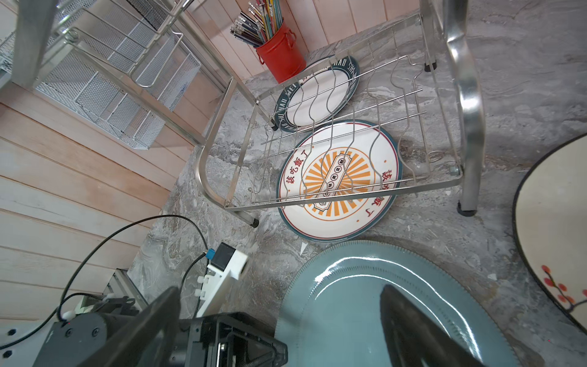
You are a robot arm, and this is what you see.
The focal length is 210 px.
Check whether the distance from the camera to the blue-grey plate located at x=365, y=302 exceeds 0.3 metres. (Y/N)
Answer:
N
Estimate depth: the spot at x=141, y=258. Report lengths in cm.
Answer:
I'd say 59.7 centimetres.
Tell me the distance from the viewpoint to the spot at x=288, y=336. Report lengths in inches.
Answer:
About 10.0 inches from the camera.
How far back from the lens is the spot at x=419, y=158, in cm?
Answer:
The depth is 27.6 centimetres.
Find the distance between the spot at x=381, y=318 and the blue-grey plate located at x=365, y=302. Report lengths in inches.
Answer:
I get 6.4 inches.
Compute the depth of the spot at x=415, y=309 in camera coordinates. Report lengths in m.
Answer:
Approximately 0.075 metres.
